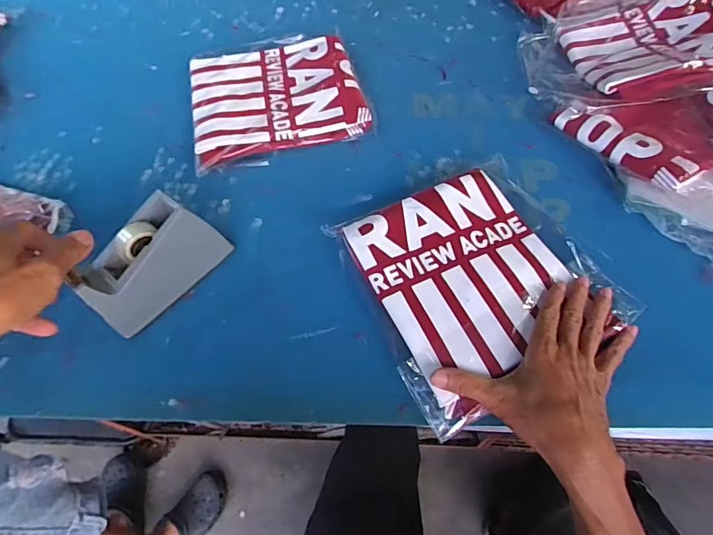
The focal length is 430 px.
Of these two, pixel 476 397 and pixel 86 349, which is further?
pixel 86 349

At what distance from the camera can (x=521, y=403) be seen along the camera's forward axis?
360 mm

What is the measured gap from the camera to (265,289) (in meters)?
0.481

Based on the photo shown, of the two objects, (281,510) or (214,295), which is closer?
(214,295)

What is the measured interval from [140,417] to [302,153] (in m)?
0.356

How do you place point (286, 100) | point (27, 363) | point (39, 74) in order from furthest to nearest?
point (39, 74), point (286, 100), point (27, 363)

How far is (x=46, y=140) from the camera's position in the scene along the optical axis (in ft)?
2.062

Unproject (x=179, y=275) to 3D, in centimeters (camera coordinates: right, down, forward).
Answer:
(-18.3, 0.8, 46.6)

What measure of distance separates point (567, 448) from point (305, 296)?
28.7cm

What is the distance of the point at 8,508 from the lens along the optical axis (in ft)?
1.873

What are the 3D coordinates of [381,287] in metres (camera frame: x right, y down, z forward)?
(0.028, 0.021, 0.447)

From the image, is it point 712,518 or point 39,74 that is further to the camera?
point 712,518

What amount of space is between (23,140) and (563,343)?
73.5 centimetres

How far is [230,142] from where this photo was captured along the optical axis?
22.77 inches

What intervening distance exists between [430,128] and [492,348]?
13.20 inches

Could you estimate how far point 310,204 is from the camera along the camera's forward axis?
21.31 inches

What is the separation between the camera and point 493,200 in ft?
1.628

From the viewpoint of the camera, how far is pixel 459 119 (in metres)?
0.602

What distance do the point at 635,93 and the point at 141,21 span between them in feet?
2.618

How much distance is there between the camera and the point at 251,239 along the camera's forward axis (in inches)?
20.18

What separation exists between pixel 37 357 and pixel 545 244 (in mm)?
543

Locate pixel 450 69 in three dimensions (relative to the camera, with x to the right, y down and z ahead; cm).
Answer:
(15.1, -31.3, 66.9)

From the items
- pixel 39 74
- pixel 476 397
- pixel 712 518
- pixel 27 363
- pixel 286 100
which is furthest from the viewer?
pixel 712 518
